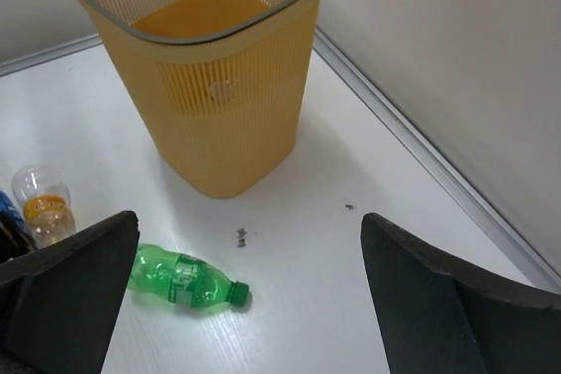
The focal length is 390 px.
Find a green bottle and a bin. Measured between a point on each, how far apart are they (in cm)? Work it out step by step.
Green bottle: pixel (186, 279), depth ≈ 46.9 cm
Bin: pixel (216, 105), depth ≈ 41.7 cm
Offset in the image plane ≈ 20.6 cm
Depth offset = 46.9 − 41.7 = 5.2 cm
Distance = √(offset in the image plane² + depth offset²) = √(20.6² + 5.2²) = 21.2 cm
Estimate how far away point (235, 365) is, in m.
0.461
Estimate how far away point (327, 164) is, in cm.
62.7
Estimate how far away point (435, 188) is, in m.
0.596
